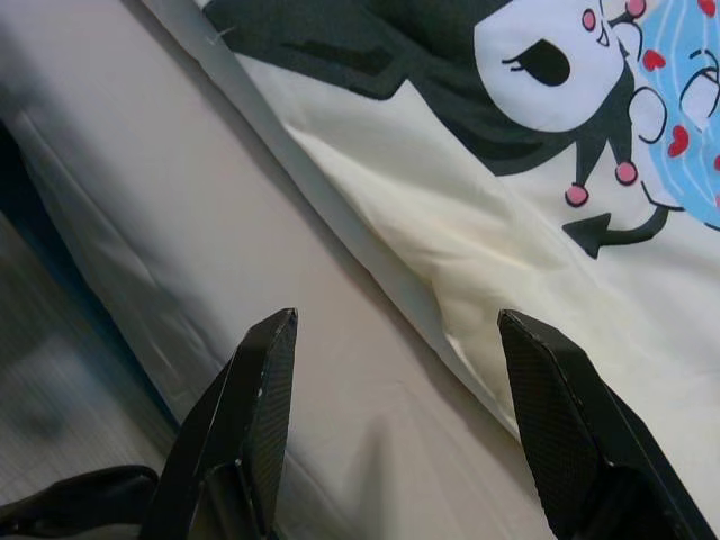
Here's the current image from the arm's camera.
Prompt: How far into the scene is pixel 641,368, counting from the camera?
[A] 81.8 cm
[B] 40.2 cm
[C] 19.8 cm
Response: [C]

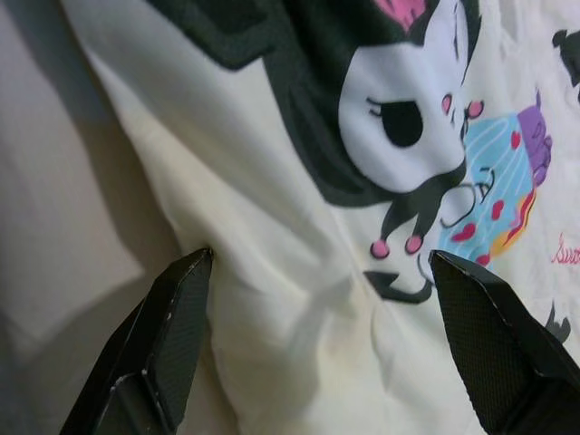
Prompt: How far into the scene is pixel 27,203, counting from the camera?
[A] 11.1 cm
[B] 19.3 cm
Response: [A]

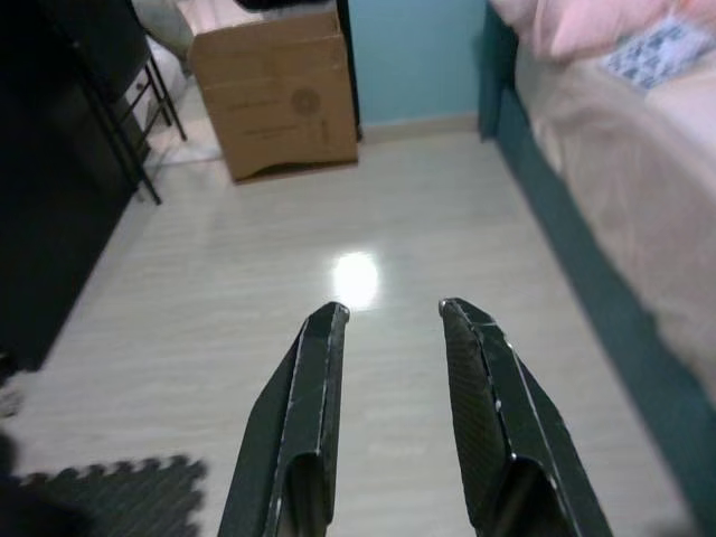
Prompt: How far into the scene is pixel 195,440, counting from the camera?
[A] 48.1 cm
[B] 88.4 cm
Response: [B]

